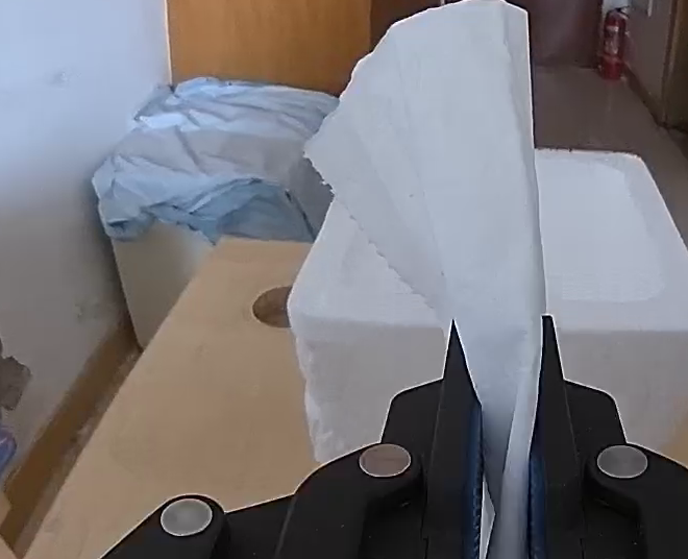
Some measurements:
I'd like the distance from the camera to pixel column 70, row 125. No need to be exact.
I'd estimate 131 centimeters.
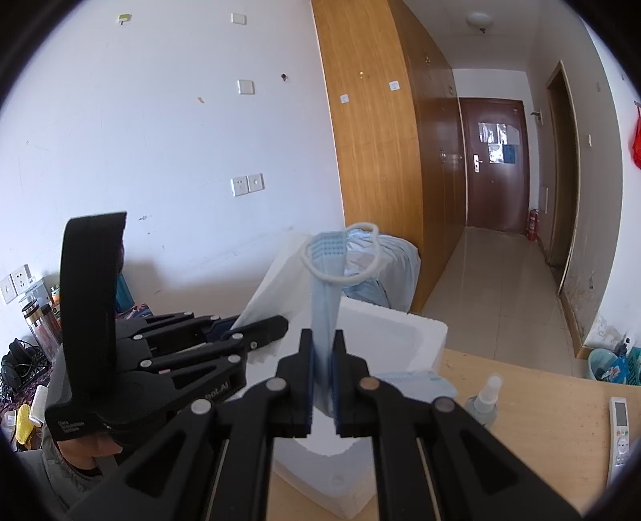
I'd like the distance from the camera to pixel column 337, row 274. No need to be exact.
I'd estimate 11 centimeters.
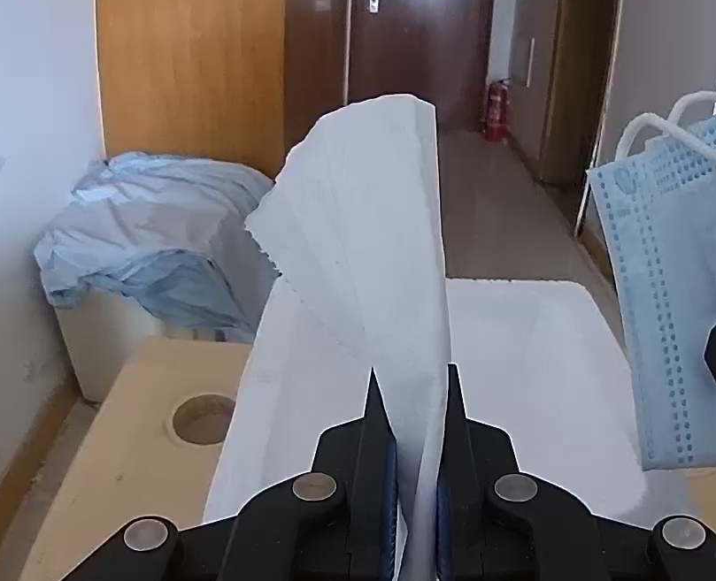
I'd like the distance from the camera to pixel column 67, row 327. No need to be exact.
I'd estimate 127 centimeters.
